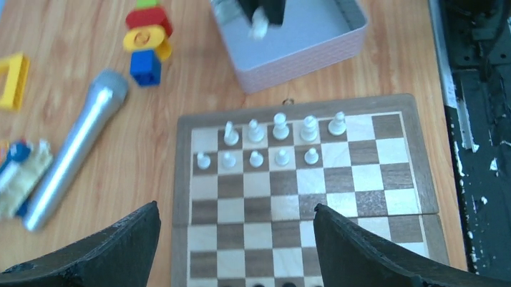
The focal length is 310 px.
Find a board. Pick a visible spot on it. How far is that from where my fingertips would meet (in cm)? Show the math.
Where the fingertips would meet: at (236, 211), depth ≈ 14.9 cm
Board: at (275, 207), depth ≈ 34.8 cm
Ahead = object depth - fingertip depth = 34.8 - 14.9 = 19.9 cm
Right of the fingertips ≈ 4.1 cm
Down from the fingertips ≈ 1.9 cm
Distance = √(ahead² + right² + down²) = √(19.9² + 4.1² + 1.9²) = 20.4 cm
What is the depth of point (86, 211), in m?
0.41
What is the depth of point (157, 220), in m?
0.14
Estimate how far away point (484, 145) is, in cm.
35.6
